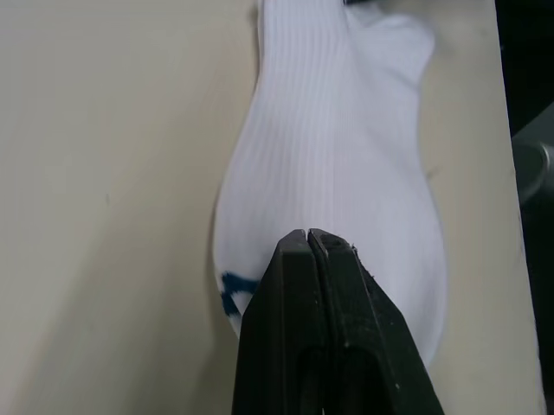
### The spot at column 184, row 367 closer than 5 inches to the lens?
yes

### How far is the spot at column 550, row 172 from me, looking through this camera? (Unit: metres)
It's about 0.300 metres away.

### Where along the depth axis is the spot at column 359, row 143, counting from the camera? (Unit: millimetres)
Estimated at 135 millimetres.

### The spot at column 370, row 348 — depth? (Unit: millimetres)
Somewhere near 56 millimetres.

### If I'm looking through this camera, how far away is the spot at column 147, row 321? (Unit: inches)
Estimated at 4.4 inches.

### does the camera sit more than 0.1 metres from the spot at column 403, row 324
no

